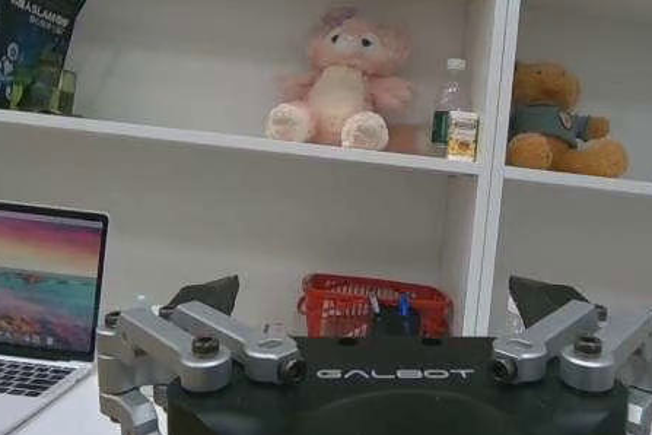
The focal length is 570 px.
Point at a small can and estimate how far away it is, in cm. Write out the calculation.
Location: (463, 123)
Opposite edges: (461, 160), (463, 112)
Span in pixels = sqrt((463 - 461)^2 + (160 - 112)^2) = 48 px
Actual span ≈ 7.7 cm
Depth = focal length * actual span / span in pixels = 570 * 7.7 / 48 = 91.4 cm
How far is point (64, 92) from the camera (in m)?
0.991
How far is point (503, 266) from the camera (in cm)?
110.0
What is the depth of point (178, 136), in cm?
86.8
